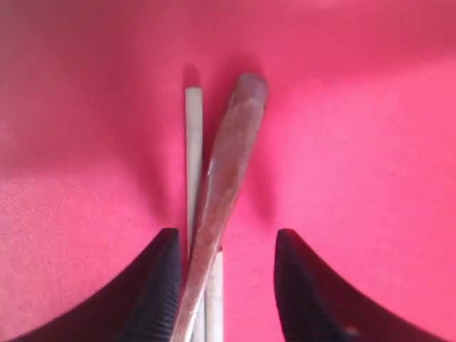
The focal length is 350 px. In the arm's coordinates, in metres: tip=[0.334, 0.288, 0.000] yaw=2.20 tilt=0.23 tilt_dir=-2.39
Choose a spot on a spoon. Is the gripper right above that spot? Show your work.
Spoon: pixel (217, 206)
Spot straight below the gripper: (225, 241)
Gap right in the picture: about -0.003 m
Gap up in the picture: about 0.012 m
Picture right, in the arm's axes = (cos(yaw), sin(yaw)) = (cos(2.20), sin(2.20)) = (-0.589, 0.808)
Picture up, in the arm's axes = (-sin(yaw), cos(yaw)) = (-0.808, -0.589)
Move = gap right * picture right + gap up * picture up = -0.003 * (-0.589, 0.808) + 0.012 * (-0.808, -0.589) = (-0.008, -0.009) m
New position = tip + move = (0.334, 0.288) + (-0.008, -0.009) = (0.326, 0.279) m
Distance to move = sqrt((-0.008)^2 + (-0.009)^2) = 0.012 m
Lined up (within 0.02 m)? 0.012 < 0.02, so yes
